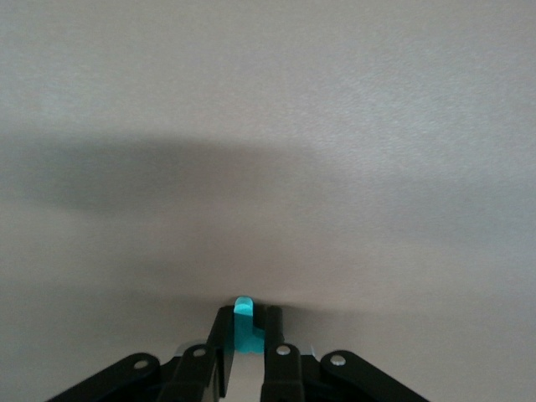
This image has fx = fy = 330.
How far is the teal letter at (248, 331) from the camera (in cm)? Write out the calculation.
Actual span ≈ 2.6 cm
Endpoints: (248, 297), (249, 352)
Apparent span = √((249 − 248)² + (352 − 297)²) = 55 px
Distance = focal length × actual span ÷ apparent span = 330 × 2.6 ÷ 55 = 15.6 cm
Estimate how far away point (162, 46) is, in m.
0.135
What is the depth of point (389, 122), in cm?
14.4
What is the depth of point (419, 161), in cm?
14.8
